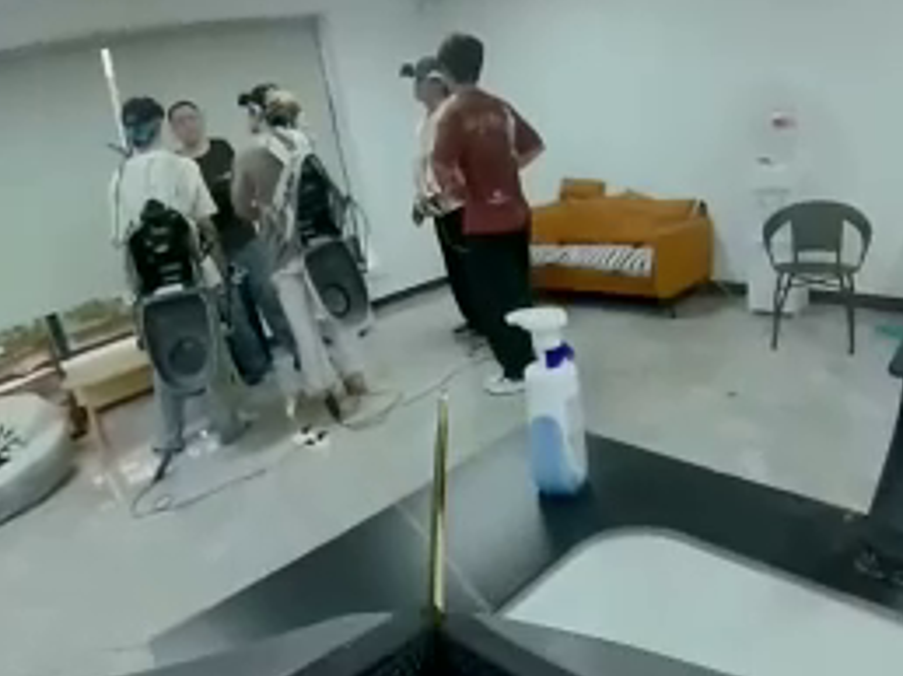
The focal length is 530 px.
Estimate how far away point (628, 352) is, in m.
2.629
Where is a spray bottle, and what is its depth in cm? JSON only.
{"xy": [554, 404], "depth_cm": 44.2}
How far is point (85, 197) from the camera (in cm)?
302.5
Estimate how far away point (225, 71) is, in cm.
339.6
